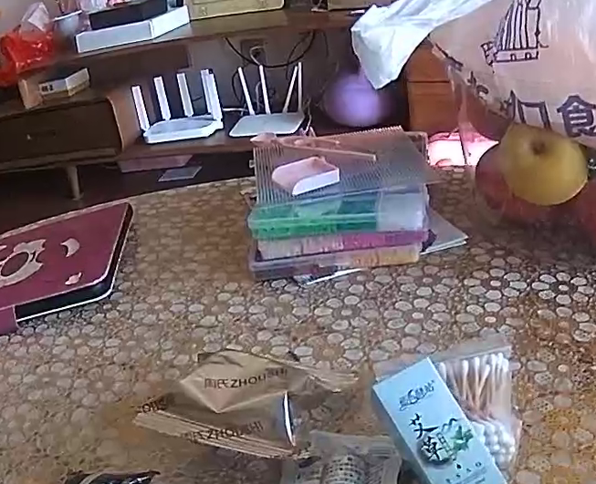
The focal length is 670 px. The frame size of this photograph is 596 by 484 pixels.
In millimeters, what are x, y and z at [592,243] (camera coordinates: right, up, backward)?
(224, 6, -491)

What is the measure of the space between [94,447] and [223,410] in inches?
4.01

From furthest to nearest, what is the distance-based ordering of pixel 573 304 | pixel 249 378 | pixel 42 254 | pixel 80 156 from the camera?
pixel 80 156 → pixel 42 254 → pixel 573 304 → pixel 249 378

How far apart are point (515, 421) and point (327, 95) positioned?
5.154 ft

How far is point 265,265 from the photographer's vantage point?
515 millimetres

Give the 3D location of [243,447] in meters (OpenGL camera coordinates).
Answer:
(-0.028, -0.102, -0.329)

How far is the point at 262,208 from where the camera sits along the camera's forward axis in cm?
52.8

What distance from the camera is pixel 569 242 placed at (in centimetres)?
50.8

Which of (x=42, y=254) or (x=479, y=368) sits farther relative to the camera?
(x=42, y=254)

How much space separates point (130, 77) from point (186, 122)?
227 millimetres

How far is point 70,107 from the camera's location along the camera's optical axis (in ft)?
6.444

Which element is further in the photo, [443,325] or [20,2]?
[20,2]

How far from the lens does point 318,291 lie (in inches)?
19.58

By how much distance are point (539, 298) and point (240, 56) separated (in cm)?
171.9

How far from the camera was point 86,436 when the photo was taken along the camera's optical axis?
15.50 inches

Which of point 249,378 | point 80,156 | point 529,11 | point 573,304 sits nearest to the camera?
point 249,378

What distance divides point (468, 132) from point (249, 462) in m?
0.331

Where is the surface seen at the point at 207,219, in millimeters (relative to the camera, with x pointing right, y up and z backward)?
(-85, 23, -647)

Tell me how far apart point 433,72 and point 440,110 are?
0.099m

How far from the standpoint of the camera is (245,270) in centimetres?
54.4

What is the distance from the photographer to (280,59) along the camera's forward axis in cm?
198.9

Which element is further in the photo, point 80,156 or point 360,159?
point 80,156

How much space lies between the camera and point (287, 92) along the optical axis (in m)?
1.978
